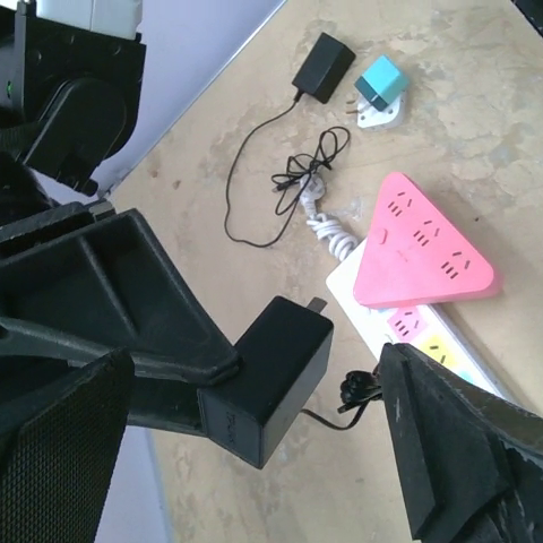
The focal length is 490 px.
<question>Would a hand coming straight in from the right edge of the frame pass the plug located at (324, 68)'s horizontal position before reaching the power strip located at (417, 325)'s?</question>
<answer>No</answer>
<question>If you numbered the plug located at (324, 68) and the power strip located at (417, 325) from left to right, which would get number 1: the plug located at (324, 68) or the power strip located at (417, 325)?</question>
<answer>The plug</answer>
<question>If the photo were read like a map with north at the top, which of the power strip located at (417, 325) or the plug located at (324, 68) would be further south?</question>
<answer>The power strip</answer>
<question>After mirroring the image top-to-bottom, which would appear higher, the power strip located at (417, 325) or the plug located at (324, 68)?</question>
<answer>The power strip</answer>
